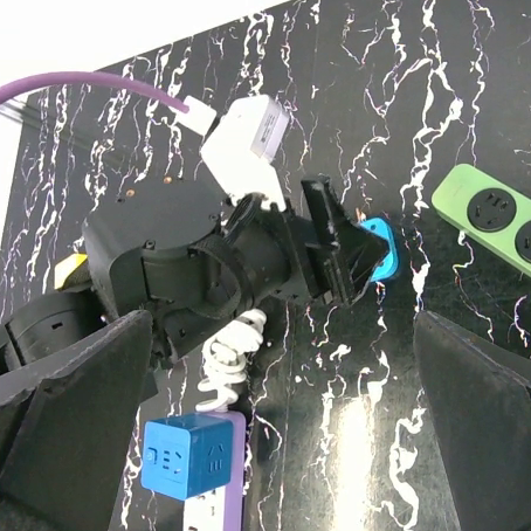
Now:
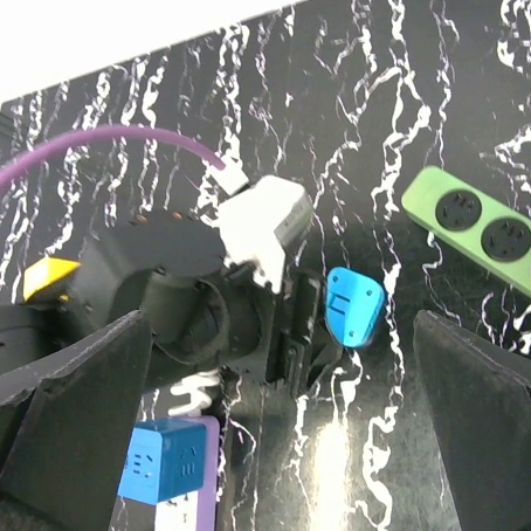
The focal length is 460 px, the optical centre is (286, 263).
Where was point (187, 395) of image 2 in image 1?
[214, 392]
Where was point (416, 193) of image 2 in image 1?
[447, 191]
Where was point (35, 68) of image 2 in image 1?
[60, 60]
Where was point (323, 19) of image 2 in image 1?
[350, 7]
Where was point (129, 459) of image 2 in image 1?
[157, 455]
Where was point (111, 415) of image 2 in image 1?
on the gripper
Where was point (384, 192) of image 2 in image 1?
[413, 188]
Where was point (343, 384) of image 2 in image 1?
[370, 384]
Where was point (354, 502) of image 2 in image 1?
[381, 502]
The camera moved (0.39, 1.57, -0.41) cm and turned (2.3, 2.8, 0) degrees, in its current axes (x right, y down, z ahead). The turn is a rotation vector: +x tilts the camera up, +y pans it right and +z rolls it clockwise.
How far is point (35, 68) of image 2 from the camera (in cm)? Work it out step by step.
Same point in image 1: (60, 60)
Lens distortion: small
Without the rotation = (60, 60) rotated by (-2.3, -2.8, 0) degrees = (36, 77)
Parallax in y = 77 - 68 = 9 px, too small to triangulate
Depth by eye ≈ 71.9 cm
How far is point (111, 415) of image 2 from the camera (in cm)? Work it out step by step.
Same point in image 1: it moves with the camera, so can't triangulate
Depth by eye ≈ 11.6 cm
